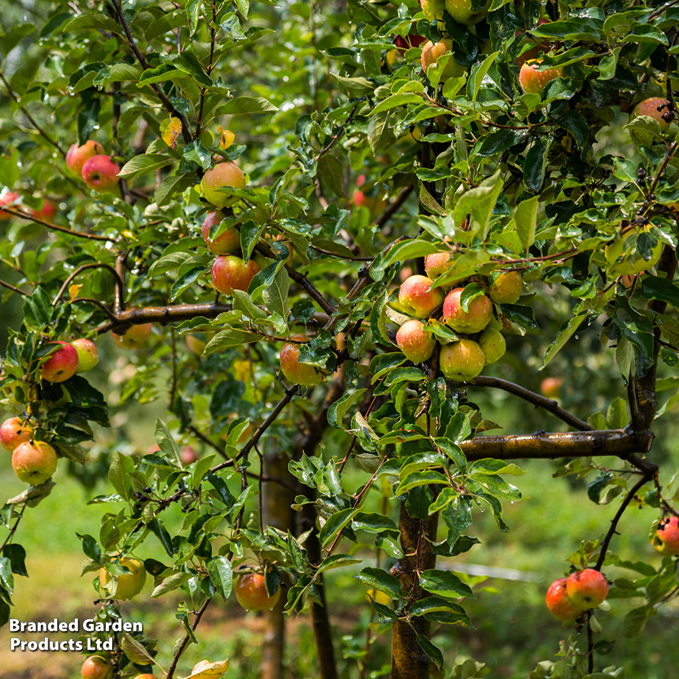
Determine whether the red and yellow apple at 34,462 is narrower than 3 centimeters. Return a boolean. false
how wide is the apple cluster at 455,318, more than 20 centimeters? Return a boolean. false
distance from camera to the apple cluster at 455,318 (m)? 1.209 meters
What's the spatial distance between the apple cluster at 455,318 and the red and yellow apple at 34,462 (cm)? 71.7 centimeters
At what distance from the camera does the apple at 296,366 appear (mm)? 1373 millimeters
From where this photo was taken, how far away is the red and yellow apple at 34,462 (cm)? 151.0 centimeters
